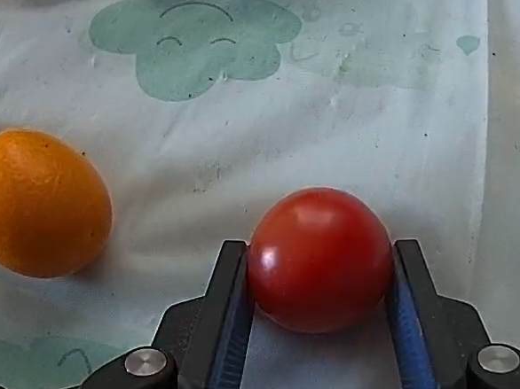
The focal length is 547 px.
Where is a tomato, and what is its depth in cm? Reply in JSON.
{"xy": [320, 259], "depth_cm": 10.3}
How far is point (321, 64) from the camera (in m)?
0.166
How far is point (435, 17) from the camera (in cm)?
17.8
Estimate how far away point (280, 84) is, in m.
0.163
